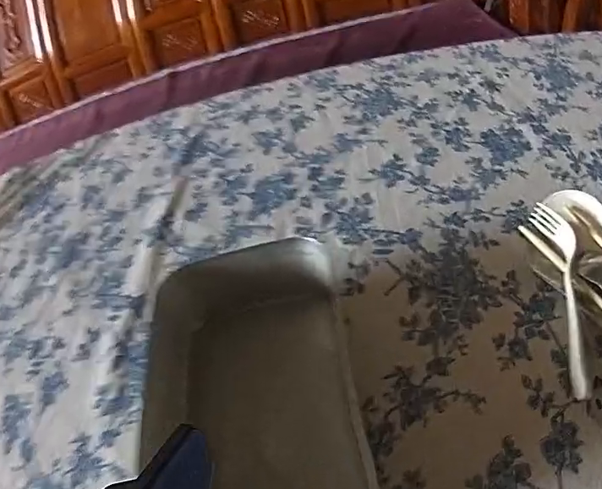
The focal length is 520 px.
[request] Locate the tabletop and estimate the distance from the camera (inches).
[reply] (508, 111), 20.4 inches
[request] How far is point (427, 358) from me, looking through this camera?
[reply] Point (427, 358) sits about 12.3 inches away.
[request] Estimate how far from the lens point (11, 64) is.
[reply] Somewhere near 50.3 inches.
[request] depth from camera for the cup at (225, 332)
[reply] I don't see any cup in this image.
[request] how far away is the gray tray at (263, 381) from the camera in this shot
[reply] About 13.0 inches.
